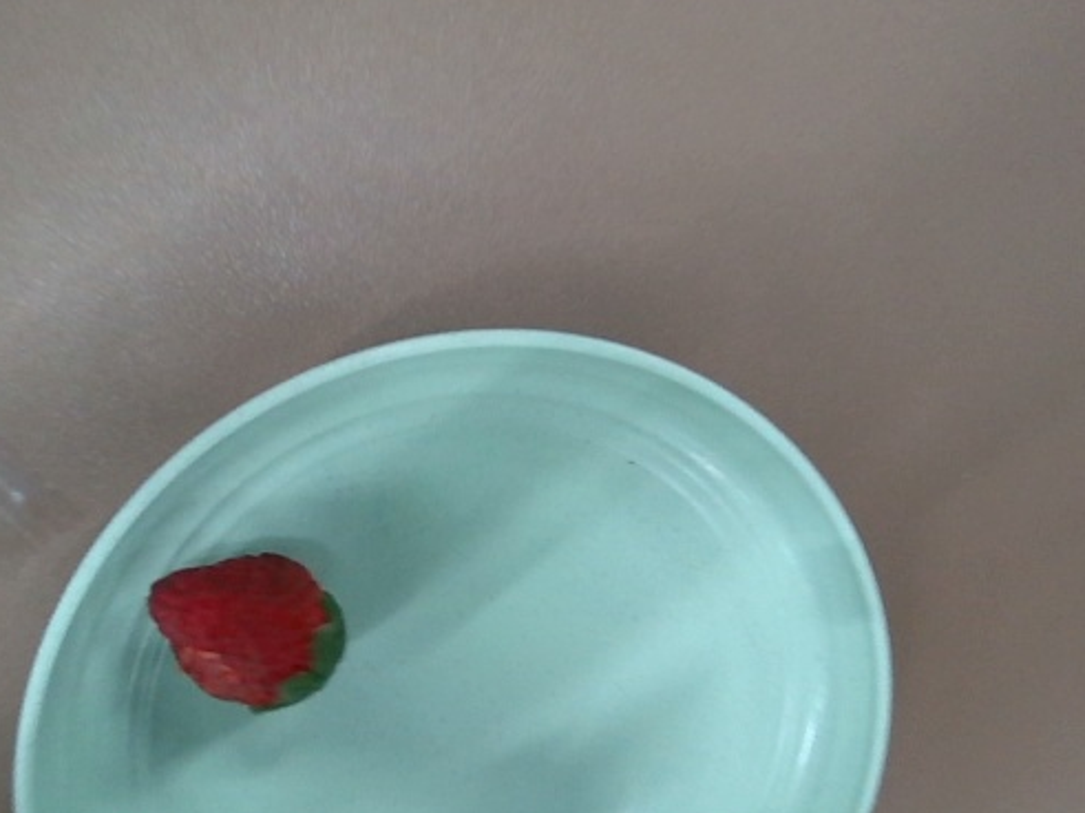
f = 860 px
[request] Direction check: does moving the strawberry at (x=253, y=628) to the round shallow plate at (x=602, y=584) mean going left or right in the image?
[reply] right
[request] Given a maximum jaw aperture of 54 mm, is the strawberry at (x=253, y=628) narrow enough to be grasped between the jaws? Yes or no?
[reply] yes
